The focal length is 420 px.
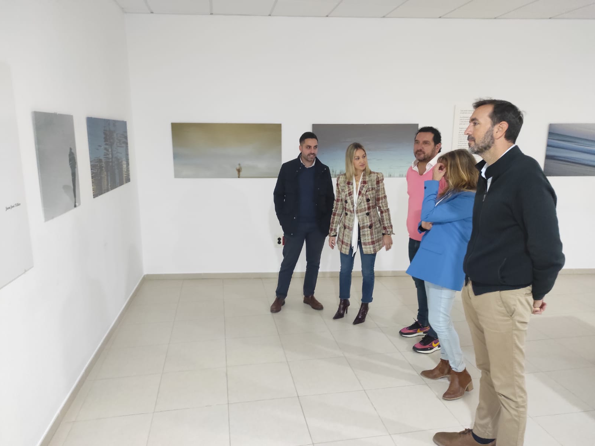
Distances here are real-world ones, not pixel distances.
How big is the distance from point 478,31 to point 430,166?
2492 millimetres

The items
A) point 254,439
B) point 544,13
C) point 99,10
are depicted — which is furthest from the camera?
point 544,13

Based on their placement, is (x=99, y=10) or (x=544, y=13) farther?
(x=544, y=13)

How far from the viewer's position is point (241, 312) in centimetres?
414

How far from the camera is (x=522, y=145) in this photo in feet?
16.7

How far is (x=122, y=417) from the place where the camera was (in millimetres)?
2552

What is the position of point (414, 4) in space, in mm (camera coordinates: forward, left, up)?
(4220, -1189, 2214)

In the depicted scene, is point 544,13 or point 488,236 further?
point 544,13

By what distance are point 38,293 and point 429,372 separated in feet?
8.44

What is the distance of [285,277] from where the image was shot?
13.7ft

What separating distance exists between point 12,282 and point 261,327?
218cm

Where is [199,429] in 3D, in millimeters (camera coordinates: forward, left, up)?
(2451, 576, -1218)

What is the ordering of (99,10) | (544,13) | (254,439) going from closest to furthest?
(254,439)
(99,10)
(544,13)

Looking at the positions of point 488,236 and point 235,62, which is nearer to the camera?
point 488,236

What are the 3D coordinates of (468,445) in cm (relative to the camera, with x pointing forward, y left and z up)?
(226, -93, -121)

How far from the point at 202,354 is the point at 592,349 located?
10.6ft

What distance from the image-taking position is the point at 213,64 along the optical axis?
15.2ft

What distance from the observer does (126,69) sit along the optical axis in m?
4.46

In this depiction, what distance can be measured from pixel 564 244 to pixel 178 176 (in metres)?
4.94

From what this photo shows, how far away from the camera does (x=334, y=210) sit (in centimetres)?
378

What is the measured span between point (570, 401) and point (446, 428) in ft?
3.12

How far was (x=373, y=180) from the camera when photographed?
356 centimetres

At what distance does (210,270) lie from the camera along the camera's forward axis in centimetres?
513
